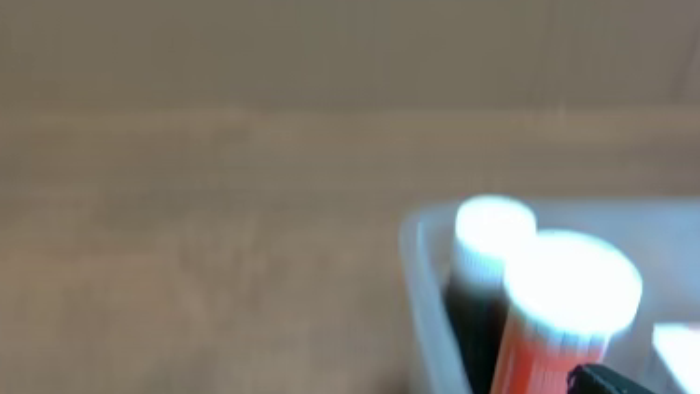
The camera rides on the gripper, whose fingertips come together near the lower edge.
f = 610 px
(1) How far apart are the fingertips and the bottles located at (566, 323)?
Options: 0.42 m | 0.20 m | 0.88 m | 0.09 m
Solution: 0.09 m
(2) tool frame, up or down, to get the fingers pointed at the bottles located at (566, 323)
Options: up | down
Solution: down
